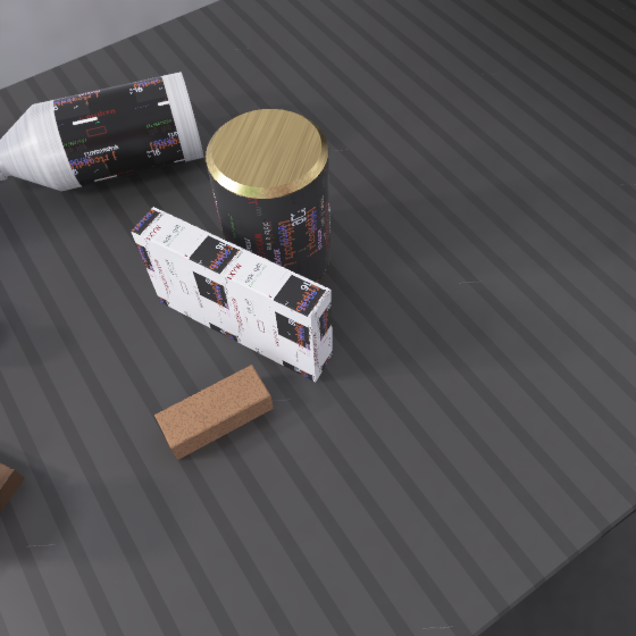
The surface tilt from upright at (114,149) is 21 deg.
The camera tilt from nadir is 32 deg.
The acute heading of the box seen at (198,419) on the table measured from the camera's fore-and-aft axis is 62 deg.
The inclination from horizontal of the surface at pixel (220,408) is 0 deg.
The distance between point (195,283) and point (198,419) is 3.3 inches.
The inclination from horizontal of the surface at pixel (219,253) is 0 deg.
